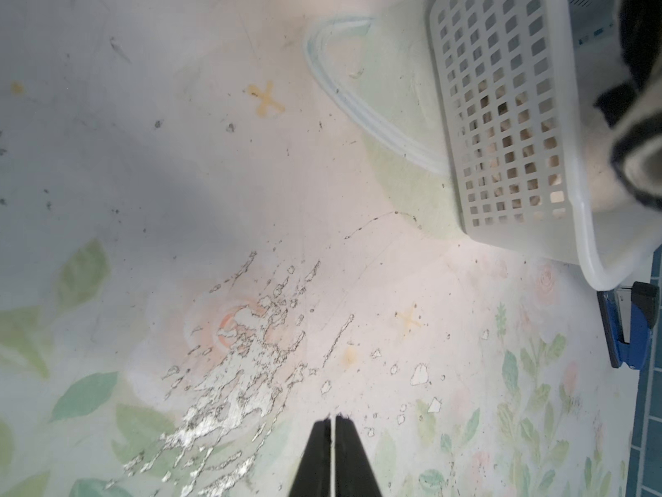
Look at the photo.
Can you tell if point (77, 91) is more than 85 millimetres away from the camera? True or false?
True.
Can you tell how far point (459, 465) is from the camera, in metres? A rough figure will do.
0.26
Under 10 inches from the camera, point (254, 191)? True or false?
True.
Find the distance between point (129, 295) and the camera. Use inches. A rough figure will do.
6
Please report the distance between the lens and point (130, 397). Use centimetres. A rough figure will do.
14
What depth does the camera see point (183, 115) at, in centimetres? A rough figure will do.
16
